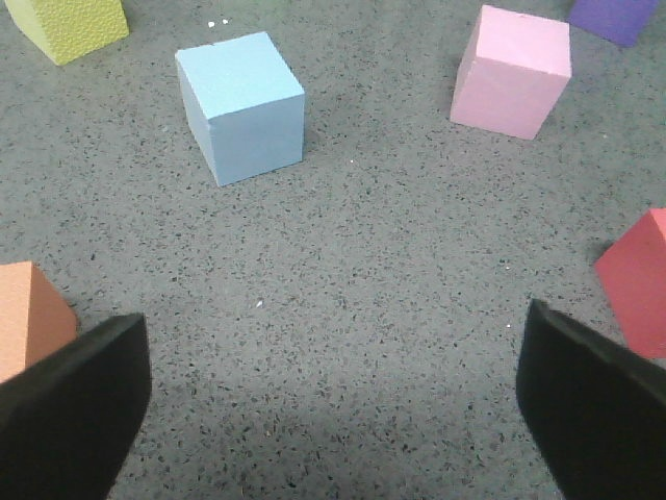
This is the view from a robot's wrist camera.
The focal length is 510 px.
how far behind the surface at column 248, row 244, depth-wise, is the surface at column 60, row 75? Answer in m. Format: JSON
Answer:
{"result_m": 0.064}
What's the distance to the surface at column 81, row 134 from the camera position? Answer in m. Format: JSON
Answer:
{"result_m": 0.341}
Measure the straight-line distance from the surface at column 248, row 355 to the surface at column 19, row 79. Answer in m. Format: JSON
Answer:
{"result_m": 0.265}
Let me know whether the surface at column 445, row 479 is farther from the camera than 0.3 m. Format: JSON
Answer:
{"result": false}
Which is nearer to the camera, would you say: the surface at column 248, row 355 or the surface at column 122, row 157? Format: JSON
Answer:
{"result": "surface at column 248, row 355"}
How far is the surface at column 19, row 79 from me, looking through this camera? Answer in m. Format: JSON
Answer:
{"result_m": 0.364}
